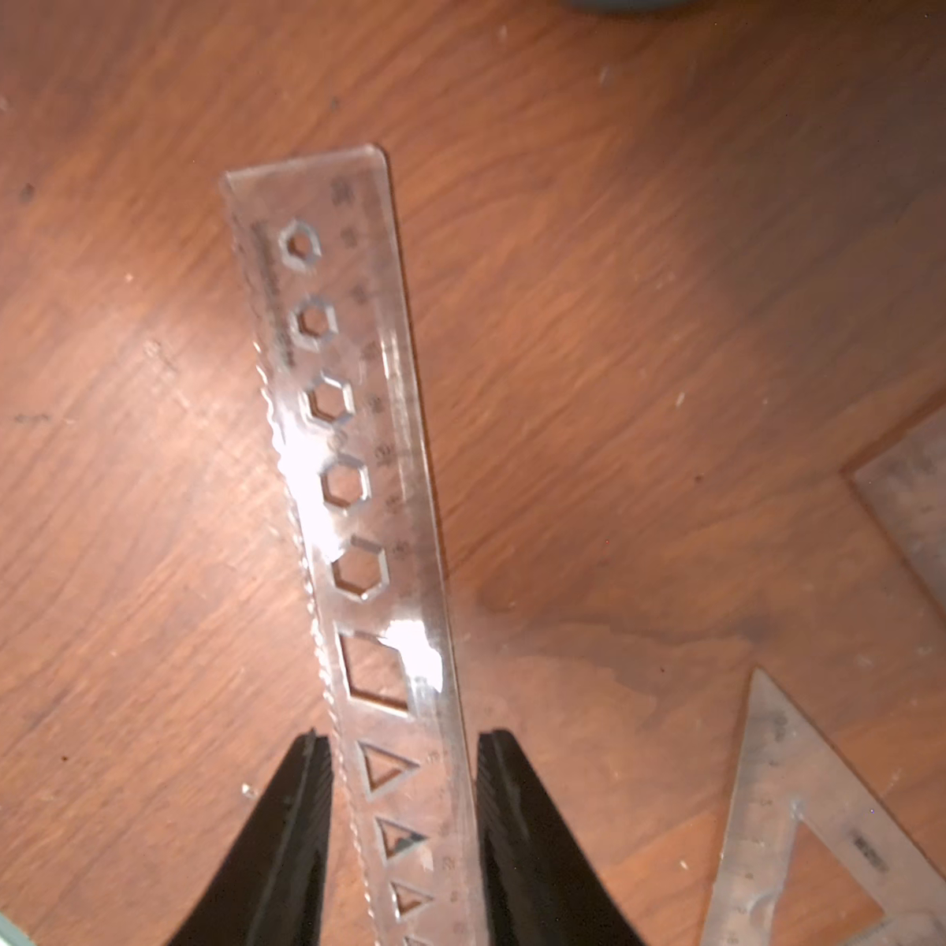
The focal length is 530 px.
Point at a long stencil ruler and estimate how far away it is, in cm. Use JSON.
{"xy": [314, 225], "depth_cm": 10.1}
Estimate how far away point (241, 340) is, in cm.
10.8
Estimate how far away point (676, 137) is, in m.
0.095
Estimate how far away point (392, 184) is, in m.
0.100
